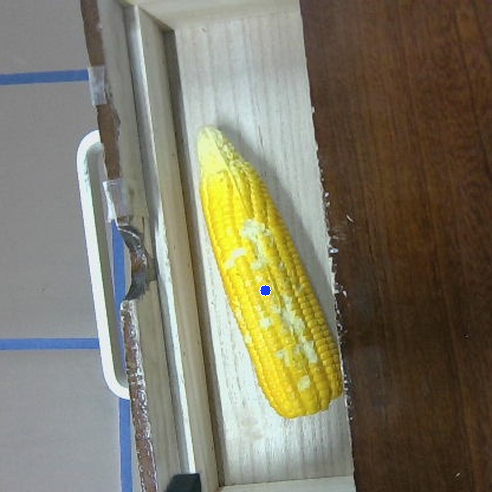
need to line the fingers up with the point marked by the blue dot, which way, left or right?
Left
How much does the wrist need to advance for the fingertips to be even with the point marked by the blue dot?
0.17 m
